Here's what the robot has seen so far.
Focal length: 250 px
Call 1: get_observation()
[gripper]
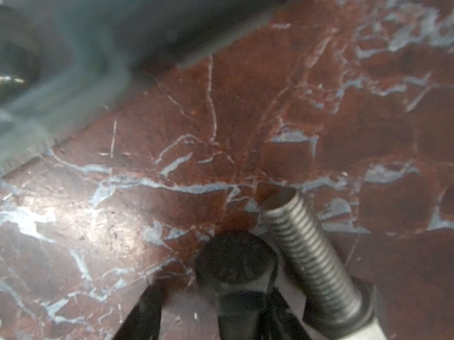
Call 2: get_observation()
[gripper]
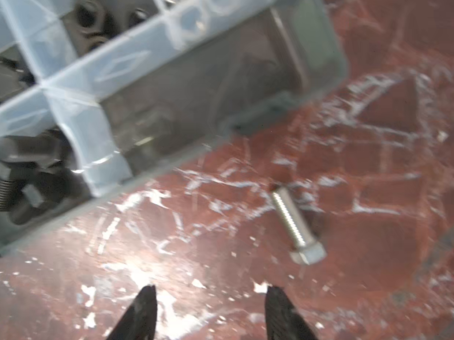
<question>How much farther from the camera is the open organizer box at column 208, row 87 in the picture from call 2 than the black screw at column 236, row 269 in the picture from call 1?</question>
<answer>102 mm.</answer>
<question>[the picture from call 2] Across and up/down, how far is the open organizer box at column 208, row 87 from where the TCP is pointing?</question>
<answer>Right 3 mm, then up 48 mm.</answer>
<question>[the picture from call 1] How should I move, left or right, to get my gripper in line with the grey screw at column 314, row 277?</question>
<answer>Right.</answer>
